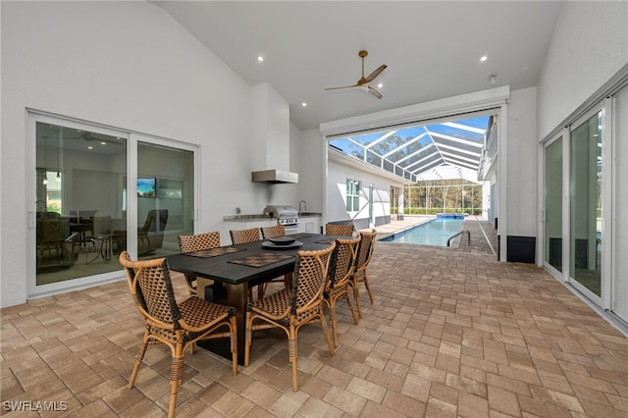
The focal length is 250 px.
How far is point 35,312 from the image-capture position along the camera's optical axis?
2.67 meters

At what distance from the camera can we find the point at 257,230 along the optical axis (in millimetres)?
3531

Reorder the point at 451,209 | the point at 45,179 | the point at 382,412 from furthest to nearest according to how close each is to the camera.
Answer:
the point at 451,209
the point at 45,179
the point at 382,412

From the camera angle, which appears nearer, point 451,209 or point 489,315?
point 489,315

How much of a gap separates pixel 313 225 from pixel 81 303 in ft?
16.6

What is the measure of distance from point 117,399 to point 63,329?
144cm

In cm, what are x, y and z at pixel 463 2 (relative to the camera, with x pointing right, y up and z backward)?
(210, 290, -353)

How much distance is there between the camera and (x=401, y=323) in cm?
246

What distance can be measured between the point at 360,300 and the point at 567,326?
1.96 metres

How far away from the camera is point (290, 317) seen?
1.71 meters

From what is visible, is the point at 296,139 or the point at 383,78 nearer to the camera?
the point at 383,78

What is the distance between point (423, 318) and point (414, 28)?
427 cm

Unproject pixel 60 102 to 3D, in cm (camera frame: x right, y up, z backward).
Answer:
(-315, 132, -312)

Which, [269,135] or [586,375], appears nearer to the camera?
[586,375]

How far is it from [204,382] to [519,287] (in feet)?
13.1

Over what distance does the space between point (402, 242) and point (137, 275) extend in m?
7.14

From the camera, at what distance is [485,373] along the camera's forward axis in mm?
1735

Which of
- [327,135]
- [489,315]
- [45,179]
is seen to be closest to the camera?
[489,315]

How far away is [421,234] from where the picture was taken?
10461mm

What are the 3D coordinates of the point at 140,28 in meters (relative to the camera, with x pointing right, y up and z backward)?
(-2.68, 2.79, -3.89)

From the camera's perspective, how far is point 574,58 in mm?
3107

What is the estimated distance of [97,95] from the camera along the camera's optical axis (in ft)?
11.3

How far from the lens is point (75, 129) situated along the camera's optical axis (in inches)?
132
